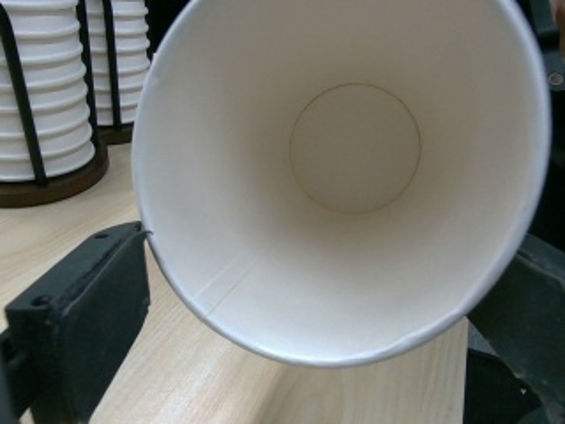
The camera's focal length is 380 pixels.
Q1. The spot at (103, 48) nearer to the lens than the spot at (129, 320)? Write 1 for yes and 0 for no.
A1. 0

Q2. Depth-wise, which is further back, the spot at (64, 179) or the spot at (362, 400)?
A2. The spot at (64, 179)

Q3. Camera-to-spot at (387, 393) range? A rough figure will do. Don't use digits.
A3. Eighteen centimetres

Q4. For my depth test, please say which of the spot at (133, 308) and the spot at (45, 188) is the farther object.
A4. The spot at (45, 188)

